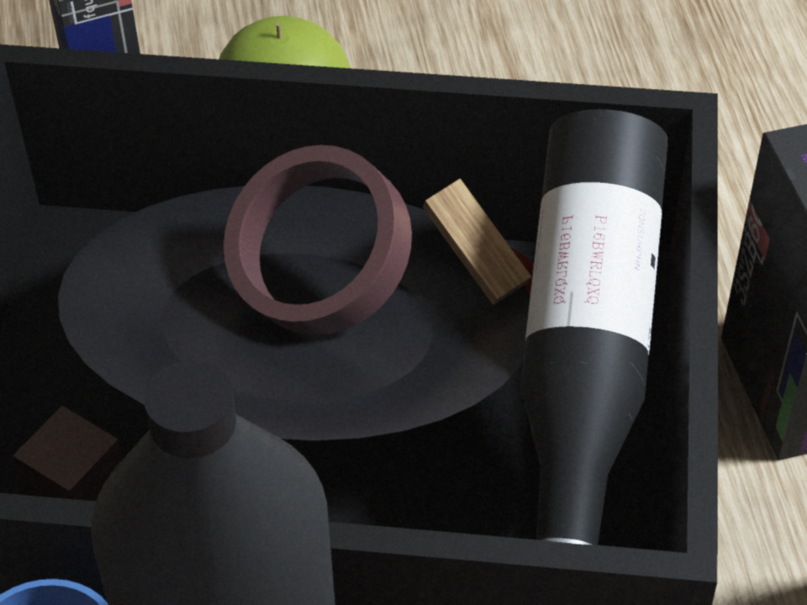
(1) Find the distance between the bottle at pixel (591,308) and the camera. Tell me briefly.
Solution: 865 mm or so.
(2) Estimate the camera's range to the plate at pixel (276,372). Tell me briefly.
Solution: I'd say 894 mm.
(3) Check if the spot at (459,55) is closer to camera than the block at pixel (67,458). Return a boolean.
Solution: False
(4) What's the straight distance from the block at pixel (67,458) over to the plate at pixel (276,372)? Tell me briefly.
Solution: 123 mm
